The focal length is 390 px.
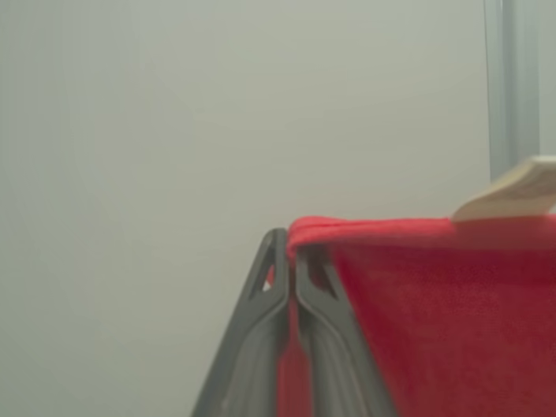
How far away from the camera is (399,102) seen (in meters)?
0.42

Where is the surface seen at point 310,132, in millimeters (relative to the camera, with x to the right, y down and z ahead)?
(35, -81, 414)

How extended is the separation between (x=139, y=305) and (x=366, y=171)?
286 mm

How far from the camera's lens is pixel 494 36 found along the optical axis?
42.5 cm

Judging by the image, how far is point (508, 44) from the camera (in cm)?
42.8

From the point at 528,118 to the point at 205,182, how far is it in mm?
388

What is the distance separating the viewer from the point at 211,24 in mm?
366

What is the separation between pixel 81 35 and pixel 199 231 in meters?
0.22

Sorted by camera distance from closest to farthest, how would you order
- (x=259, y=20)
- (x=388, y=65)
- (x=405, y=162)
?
1. (x=259, y=20)
2. (x=388, y=65)
3. (x=405, y=162)

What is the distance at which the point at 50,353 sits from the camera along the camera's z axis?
0.40m

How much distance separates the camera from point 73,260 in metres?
0.40

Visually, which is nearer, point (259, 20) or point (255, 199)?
point (259, 20)

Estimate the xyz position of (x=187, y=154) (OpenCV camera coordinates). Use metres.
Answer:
(-0.093, -0.056, 0.409)

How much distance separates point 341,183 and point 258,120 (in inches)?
4.54

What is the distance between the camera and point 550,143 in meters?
0.45

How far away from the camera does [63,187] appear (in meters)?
0.39

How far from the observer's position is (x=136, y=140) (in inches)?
15.70

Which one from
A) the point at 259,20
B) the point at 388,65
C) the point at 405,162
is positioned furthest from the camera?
the point at 405,162

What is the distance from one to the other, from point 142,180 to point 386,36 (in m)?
0.29

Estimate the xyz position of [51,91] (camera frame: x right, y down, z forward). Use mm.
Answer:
(-217, -112, 380)

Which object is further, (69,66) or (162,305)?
(162,305)
